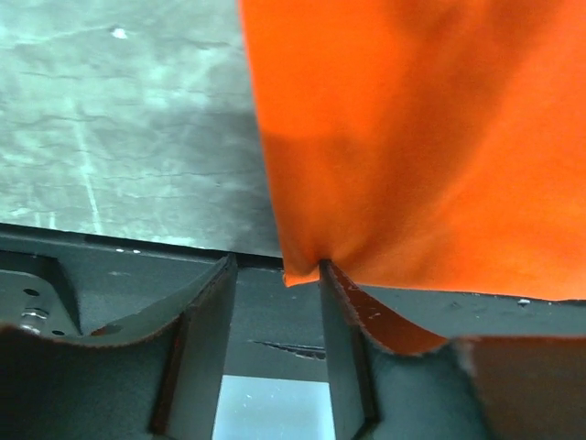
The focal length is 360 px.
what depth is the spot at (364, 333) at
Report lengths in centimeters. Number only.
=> 7.4
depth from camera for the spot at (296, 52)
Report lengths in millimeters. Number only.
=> 87
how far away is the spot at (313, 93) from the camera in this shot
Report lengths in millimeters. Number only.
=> 95
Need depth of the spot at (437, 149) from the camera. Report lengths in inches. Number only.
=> 4.1
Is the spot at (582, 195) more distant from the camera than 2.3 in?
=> Yes.
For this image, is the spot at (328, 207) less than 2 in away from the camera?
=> No.
